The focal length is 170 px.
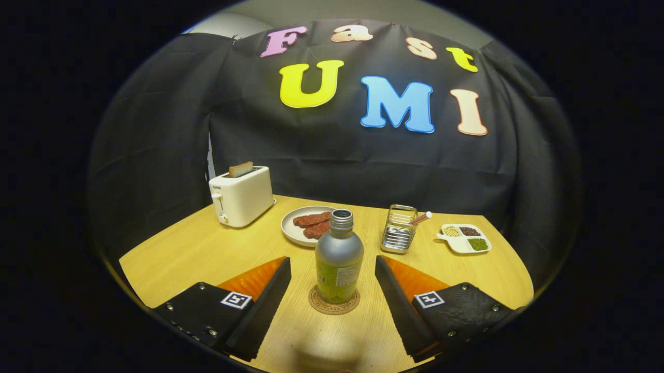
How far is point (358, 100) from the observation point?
0.616 meters

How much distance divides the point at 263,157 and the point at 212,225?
50.2cm

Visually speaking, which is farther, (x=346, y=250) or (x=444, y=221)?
(x=444, y=221)

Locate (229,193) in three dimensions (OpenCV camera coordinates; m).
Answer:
(-0.305, 0.000, 0.419)

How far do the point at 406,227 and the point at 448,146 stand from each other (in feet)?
1.683

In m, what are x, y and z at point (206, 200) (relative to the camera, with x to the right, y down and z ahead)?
(-0.925, 0.056, 0.958)

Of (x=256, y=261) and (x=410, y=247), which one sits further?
(x=410, y=247)

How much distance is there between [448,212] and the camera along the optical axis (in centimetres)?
67.4

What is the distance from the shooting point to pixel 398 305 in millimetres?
76

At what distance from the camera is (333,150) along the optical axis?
0.725 meters

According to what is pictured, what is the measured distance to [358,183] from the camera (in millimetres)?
750

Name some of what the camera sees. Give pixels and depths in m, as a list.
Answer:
- capless grey metal bottle (339,259): 0.174 m
- round brown coaster (333,307): 0.223 m

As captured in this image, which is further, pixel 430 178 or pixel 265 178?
pixel 430 178

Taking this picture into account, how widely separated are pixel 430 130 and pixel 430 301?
0.727 meters

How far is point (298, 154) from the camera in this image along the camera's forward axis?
2.535ft

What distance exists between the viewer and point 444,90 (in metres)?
0.490

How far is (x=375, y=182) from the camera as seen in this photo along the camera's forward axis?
72.7 cm

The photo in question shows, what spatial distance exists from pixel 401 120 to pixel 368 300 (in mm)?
705
